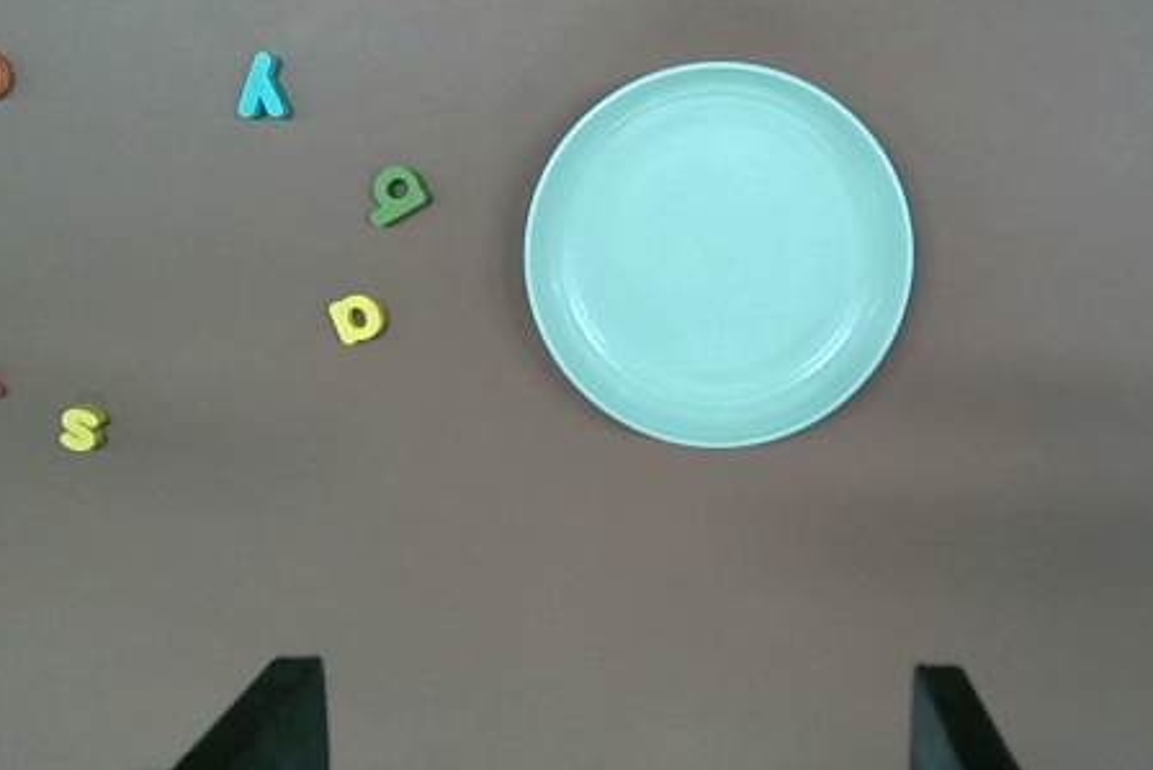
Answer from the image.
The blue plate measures 19.9 centimeters across.
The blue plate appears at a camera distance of 52.7 centimeters.
